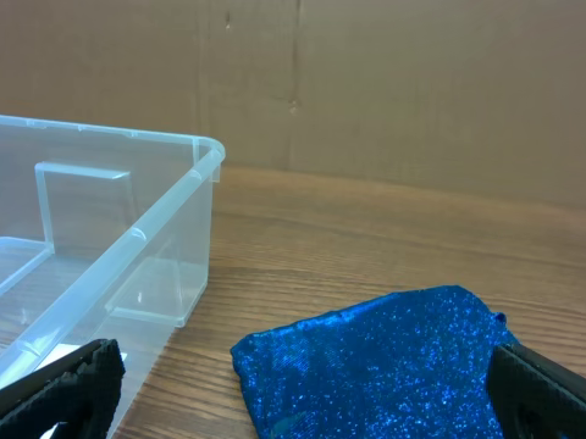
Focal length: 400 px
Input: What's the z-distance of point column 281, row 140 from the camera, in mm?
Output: 636 mm
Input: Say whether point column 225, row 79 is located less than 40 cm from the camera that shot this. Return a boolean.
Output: false
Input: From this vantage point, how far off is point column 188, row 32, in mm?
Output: 586 mm
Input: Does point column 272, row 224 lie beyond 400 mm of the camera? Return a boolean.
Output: true
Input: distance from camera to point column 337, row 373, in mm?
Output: 287 mm
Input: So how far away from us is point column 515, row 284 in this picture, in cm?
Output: 40.8 cm
